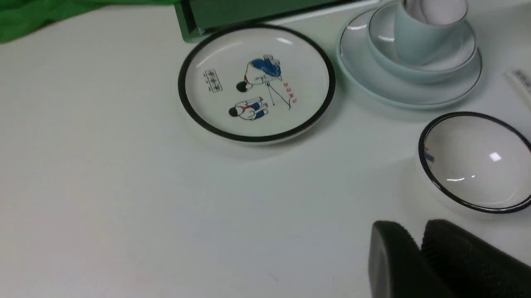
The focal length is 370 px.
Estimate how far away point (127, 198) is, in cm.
39.5
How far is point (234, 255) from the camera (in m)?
0.361
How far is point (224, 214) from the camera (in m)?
0.384
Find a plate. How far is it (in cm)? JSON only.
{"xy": [257, 77], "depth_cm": 47.7}
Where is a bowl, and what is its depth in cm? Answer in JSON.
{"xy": [474, 150], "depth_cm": 39.4}
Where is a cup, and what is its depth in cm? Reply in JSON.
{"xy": [428, 19], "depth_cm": 43.6}
